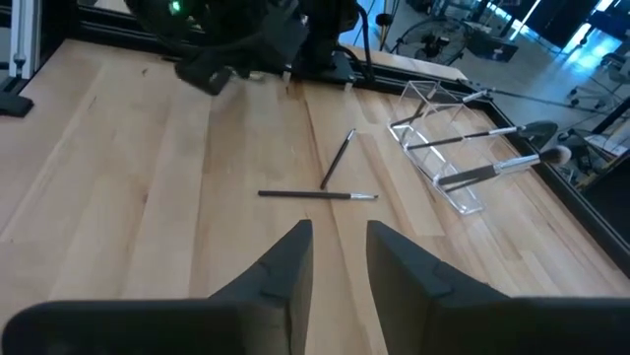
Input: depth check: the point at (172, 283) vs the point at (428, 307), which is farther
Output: The point at (172, 283)
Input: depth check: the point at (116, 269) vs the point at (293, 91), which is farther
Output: The point at (293, 91)
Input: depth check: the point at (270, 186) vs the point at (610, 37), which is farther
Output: The point at (610, 37)
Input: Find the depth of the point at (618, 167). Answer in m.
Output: 1.833 m
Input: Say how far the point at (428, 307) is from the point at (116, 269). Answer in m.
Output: 0.257 m
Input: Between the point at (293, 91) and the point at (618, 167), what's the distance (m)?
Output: 2.249 m
